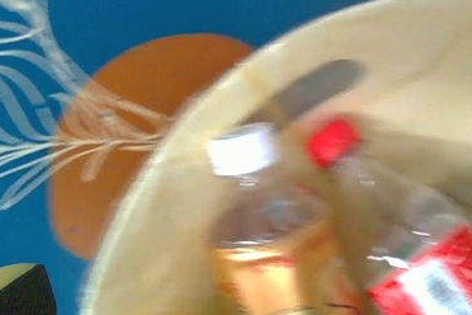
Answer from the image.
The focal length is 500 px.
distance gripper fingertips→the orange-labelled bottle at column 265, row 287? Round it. 14 cm
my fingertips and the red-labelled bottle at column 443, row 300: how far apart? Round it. 15 cm
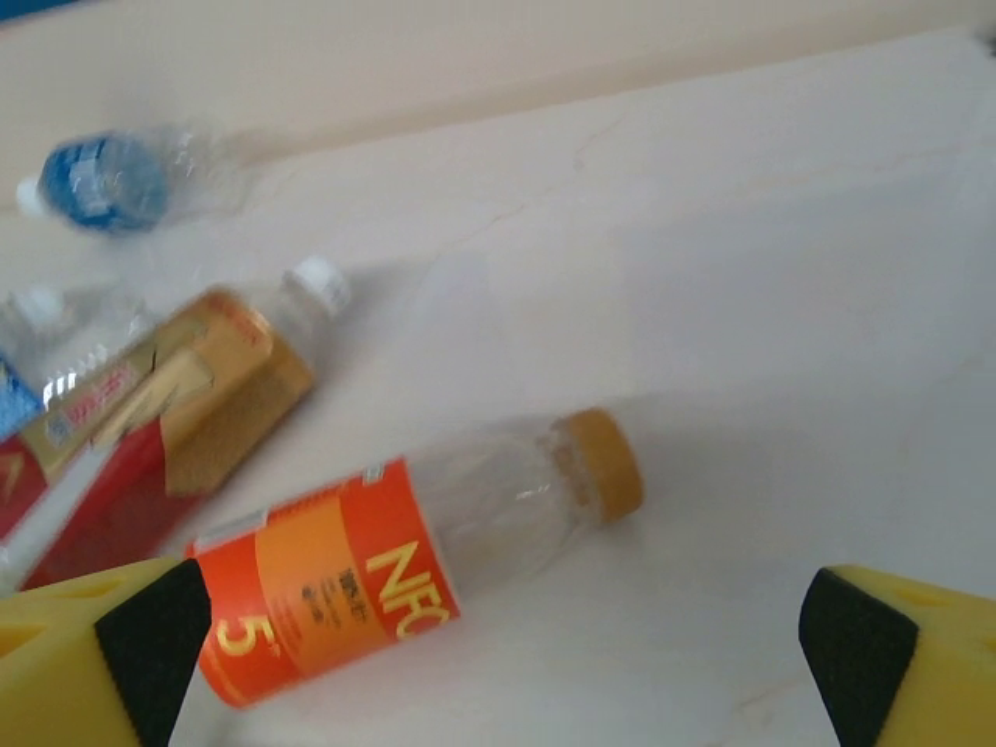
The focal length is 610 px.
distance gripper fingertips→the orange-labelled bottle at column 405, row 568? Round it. 10 cm
